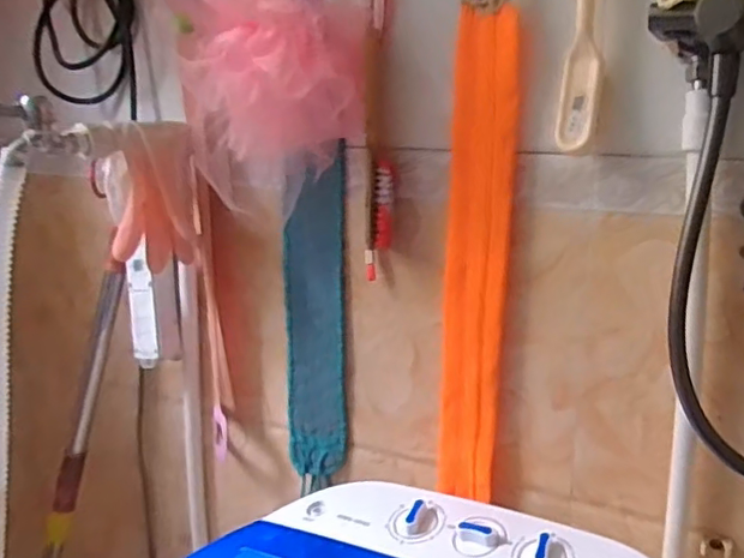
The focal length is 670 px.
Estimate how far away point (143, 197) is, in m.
0.705
